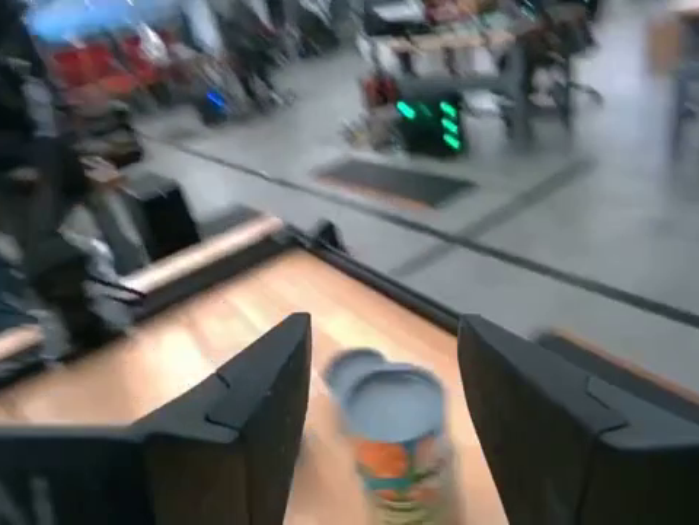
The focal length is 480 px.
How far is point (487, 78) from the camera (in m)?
3.289
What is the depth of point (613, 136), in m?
3.255
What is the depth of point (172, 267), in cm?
91.7
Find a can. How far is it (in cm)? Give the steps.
Location: (393, 400)
Edges: (353, 454), (447, 440)
Apparent span = √((447 − 353)² + (454 − 440)²) = 95 px
Physical span ≈ 5.4 cm
Depth = focal length × physical span ÷ apparent span = 480 × 5.4 ÷ 95 = 27.3 cm
